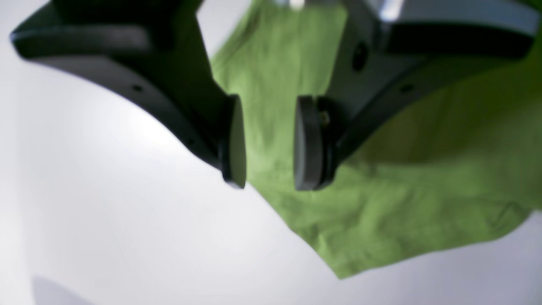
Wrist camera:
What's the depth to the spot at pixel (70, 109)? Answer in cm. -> The z-distance from the camera to the spot at pixel (70, 109) is 22 cm.
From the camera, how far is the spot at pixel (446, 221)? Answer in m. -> The depth of the spot at pixel (446, 221) is 0.16 m.
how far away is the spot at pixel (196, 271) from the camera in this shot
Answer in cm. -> The range from the camera to the spot at pixel (196, 271) is 22 cm.
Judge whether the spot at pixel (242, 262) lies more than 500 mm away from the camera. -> No.
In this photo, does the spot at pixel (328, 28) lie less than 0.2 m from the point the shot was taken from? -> Yes.
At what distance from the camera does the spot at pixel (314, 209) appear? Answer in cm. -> The distance between the lens and the spot at pixel (314, 209) is 18 cm.
